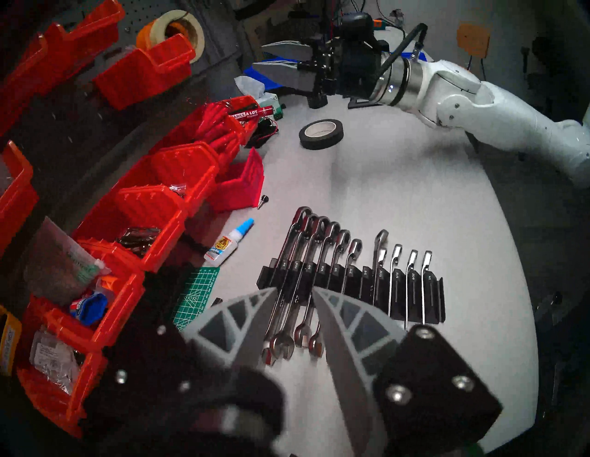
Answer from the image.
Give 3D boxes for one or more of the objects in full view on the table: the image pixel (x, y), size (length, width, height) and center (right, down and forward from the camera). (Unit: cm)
white glue bottle: [223, 248], [10.4, 2.8, 2.2], [-11.0, 2.4, 38.8] cm

